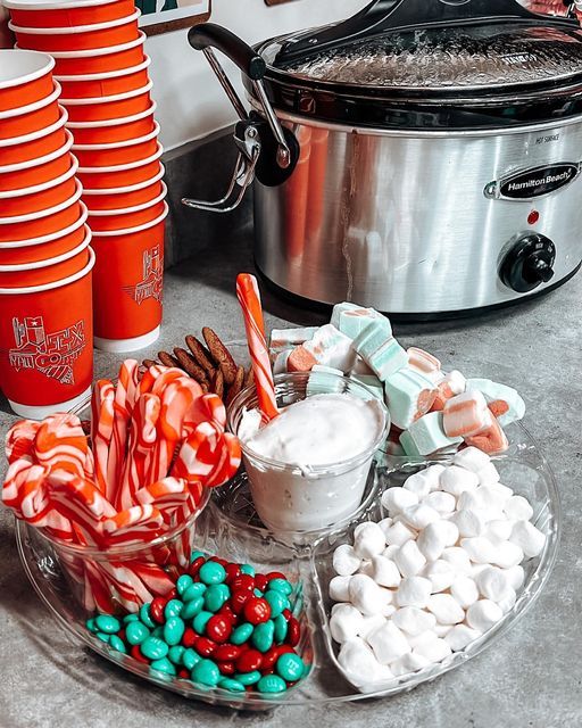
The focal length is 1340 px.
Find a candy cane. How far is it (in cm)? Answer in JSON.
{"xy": [257, 344], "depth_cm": 80.2}
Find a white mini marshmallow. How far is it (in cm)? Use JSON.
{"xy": [388, 643], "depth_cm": 69.5}
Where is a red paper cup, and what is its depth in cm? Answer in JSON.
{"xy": [129, 286], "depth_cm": 95.6}
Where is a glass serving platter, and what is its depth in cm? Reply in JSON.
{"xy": [312, 579], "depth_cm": 74.8}
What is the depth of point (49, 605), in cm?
72.6
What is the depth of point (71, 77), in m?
0.87
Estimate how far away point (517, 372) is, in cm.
97.2
